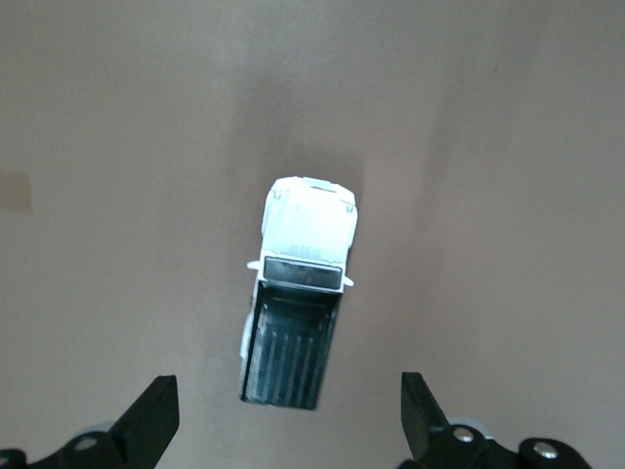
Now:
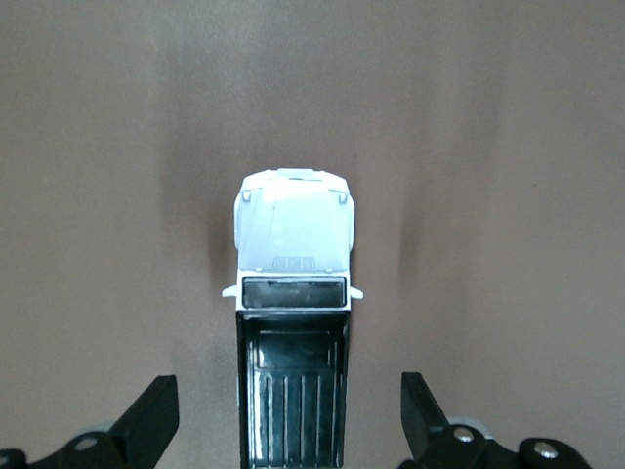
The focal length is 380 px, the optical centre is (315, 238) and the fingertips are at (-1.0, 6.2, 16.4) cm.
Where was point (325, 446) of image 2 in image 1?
[307, 391]
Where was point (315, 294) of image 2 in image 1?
[317, 277]
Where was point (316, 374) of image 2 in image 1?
[309, 336]
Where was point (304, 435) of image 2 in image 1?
[292, 381]
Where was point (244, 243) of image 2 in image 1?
[269, 230]
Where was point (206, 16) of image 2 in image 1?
[266, 48]
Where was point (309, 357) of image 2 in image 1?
[306, 322]
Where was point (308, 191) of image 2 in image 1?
[324, 199]
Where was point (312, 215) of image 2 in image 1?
[325, 217]
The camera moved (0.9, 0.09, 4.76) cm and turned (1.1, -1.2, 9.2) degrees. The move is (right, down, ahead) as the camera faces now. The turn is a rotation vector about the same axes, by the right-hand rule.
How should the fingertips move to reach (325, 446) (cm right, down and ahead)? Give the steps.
Same point in image 1: (307, 391)
Lens distortion: small
Without the rotation = (307, 391) rotated by (-1.1, 1.2, -9.2) degrees = (340, 398)
Disparity in y = 398 - 446 = -48 px
Pixels from centre = 398 - 238 = 160 px
Depth = (focal length * move down - pixels from centre * move ahead) / disparity = (380 * 0.09 - 160 * 4.76) / (-48) = (34.2 - 761.6) / (-48) = -727.4 / (-48) = 15.2 cm
Right of the camera = (x - centre x) * depth / focal length = (325 - 315) * 15.2 / 380 = 0.4 cm
Down from the camera = (y - centre y) * depth / focal length = (446 - 238) * 15.2 / 380 = 8.3 cm
Offset = (right, down, depth) - fingertips = (0.4, 8.3, 15.2) - (-1.0, 6.2, 16.4) = (1.4, 2.1, -1.2) cm
Between the fingers? no
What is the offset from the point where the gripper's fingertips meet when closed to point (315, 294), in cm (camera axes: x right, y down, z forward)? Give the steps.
Same point in image 1: (317, 277)
Lens distortion: small
Without the rotation = (317, 277) rotated by (-1.1, 1.2, -9.2) degrees = (332, 283)
Disparity in x = 332 - 315 = 17 px
Pixels from centre = 332 - 315 = 17 px
Depth = (focal length * move right - pixels from centre * move ahead) / disparity = (380 * 0.9 - 17 * 4.76) / 17 = (342 - 80.92) / 17 = 261.08 / 17 = 15.4 cm
Right of the camera = (x - centre x) * depth / focal length = (315 - 315) * 15.4 / 380 = 0.0 cm
Down from the camera = (y - centre y) * depth / focal length = (294 - 238) * 15.4 / 380 = 2.3 cm
Offset = (right, down, depth) - fingertips = (0.0, 2.3, 15.4) - (-1.0, 6.2, 16.4) = (1.0, -3.9, -1.0) cm
Between the fingers? no
